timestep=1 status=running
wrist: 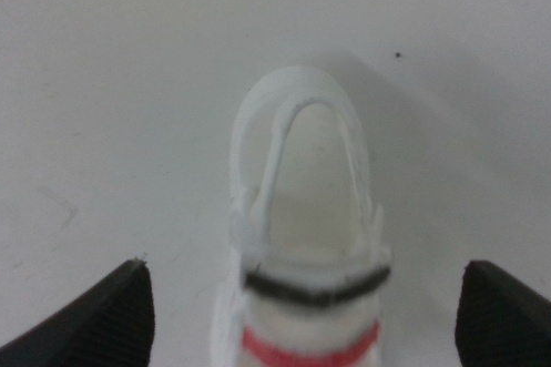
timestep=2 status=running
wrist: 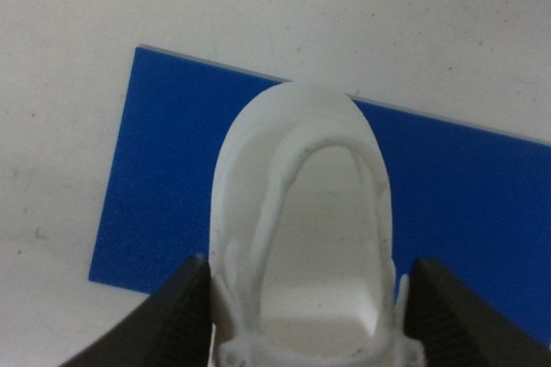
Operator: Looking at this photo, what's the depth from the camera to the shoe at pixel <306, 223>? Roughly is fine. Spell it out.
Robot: Six inches
